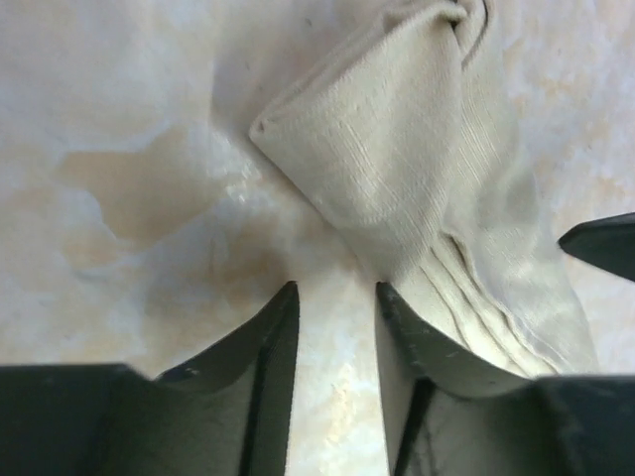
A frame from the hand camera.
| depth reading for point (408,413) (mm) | 74 |
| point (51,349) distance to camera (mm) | 116 |
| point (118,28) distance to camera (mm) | 101 |
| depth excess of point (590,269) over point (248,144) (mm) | 165 |
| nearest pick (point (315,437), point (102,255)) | point (102,255) |
